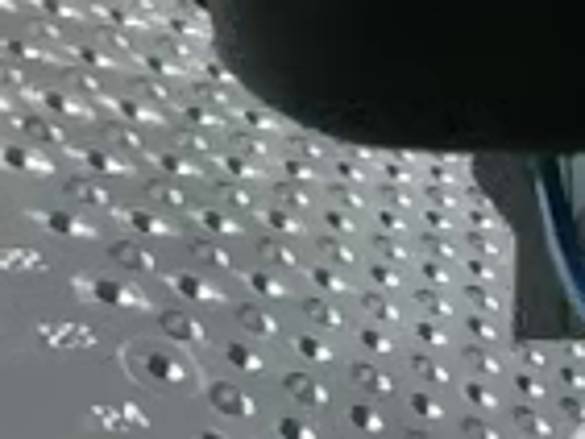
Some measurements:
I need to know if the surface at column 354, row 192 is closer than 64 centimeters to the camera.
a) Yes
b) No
a
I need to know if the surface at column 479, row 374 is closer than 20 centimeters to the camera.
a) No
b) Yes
a
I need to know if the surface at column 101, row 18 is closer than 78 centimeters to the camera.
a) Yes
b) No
a
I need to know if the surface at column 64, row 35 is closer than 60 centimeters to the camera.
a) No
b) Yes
b
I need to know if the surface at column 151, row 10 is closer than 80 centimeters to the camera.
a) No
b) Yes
b
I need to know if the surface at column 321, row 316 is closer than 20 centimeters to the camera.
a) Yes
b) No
b
